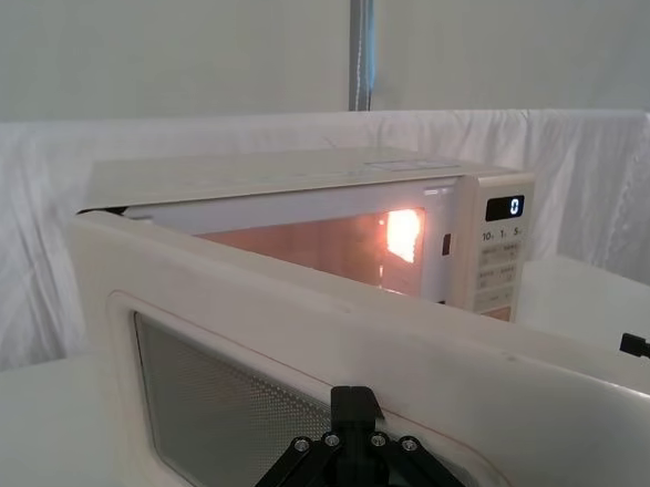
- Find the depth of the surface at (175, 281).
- Its depth is about 8.9 inches.
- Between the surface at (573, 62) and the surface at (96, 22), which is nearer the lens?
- The surface at (96, 22) is nearer the lens.
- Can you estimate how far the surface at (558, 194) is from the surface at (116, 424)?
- I'd say 39.0 inches.
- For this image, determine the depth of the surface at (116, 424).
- The surface at (116, 424) sits about 13.0 inches away.
